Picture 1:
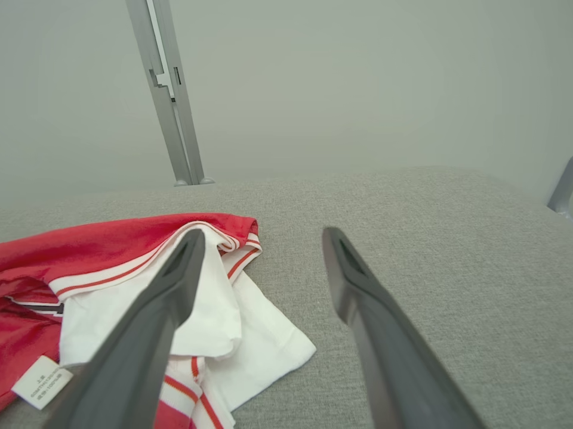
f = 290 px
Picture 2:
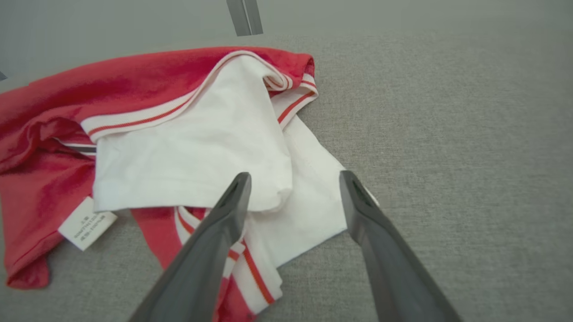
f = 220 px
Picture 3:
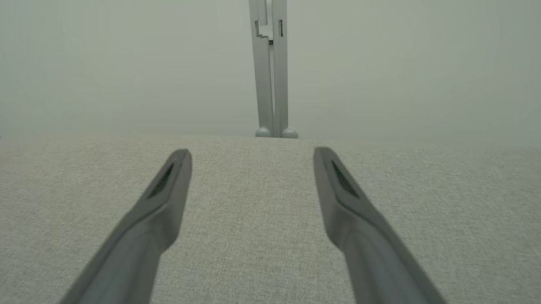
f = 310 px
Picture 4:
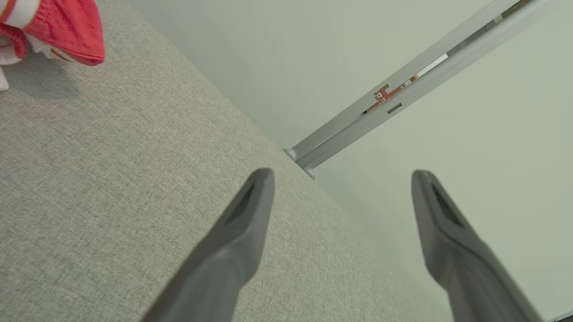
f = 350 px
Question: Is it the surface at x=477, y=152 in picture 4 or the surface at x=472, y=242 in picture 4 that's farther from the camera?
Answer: surface at x=477, y=152 in picture 4

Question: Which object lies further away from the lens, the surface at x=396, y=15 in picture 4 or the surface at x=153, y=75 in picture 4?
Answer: surface at x=396, y=15 in picture 4

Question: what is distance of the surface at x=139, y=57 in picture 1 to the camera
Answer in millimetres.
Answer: 574

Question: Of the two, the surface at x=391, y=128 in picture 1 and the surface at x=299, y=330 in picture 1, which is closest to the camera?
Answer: surface at x=299, y=330 in picture 1

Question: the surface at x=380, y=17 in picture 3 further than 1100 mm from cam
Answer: No.

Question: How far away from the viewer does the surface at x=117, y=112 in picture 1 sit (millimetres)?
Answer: 627

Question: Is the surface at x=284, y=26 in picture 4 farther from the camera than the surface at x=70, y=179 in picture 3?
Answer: Yes.

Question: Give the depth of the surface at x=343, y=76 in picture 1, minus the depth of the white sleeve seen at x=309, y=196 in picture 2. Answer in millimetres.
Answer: 499

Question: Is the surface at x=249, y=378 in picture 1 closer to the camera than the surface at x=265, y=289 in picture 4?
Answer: Yes.

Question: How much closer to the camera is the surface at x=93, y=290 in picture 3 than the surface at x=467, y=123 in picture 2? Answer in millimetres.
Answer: 99

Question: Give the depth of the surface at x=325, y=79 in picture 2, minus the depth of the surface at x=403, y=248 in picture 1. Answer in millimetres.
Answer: -79

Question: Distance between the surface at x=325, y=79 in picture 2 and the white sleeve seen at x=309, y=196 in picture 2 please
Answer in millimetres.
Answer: 130

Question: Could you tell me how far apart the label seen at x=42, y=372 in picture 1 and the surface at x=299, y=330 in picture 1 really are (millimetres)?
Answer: 175

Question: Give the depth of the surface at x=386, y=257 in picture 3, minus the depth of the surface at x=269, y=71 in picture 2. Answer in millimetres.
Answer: -75

